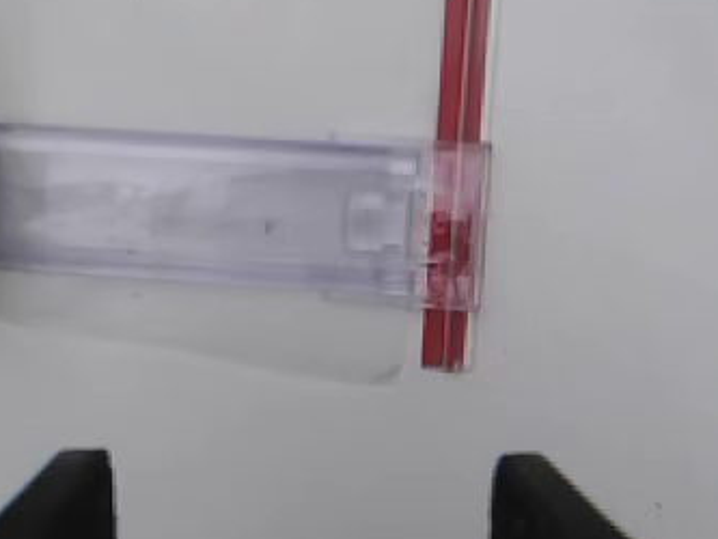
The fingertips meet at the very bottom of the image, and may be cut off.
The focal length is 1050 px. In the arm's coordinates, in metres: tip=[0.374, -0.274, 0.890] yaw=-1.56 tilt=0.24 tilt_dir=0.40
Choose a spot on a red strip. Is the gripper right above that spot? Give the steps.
Red strip: pixel (460, 95)
Going straight down, the gripper lands at: (351, 297)
Offset right in the image ≈ 0.024 m
Offset up in the image ≈ 0.048 m
Image right, in the arm's axes = (cos(yaw), sin(yaw)) = (cos(-1.56), sin(-1.56)) = (0.011, -1.000)
Image up, in the arm's axes = (-sin(yaw), cos(yaw)) = (1.000, 0.011)
Move = offset right × image right + offset up × image up = 0.024 × (0.011, -1.000) + 0.048 × (1.000, 0.011) = (0.048, -0.023) m
Target = tip + move = (0.374, -0.274) + (0.048, -0.023) = (0.422, -0.297) m
Distance to move = √(0.048² + (-0.023)²) = 0.053 m
Lined up (within 0.02 m)? 0.053 ≥ 0.02, so no
